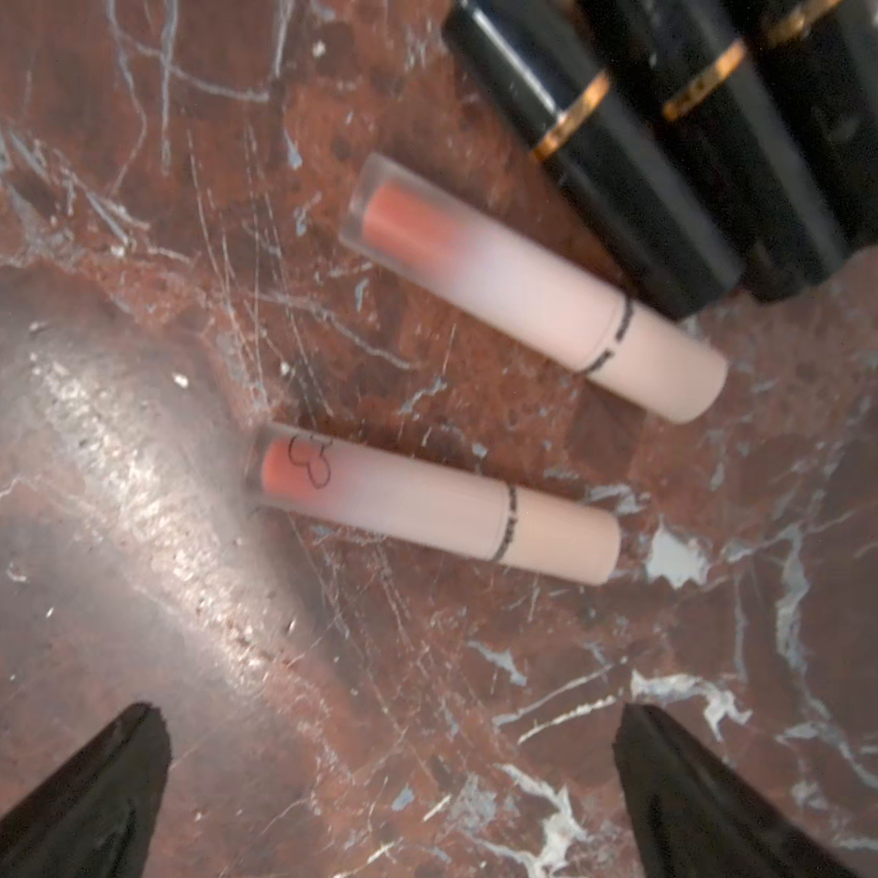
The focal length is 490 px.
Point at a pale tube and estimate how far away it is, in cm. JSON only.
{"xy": [311, 473], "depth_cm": 11.3}
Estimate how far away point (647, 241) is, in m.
0.106
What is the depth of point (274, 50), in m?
0.109
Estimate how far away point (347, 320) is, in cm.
12.2
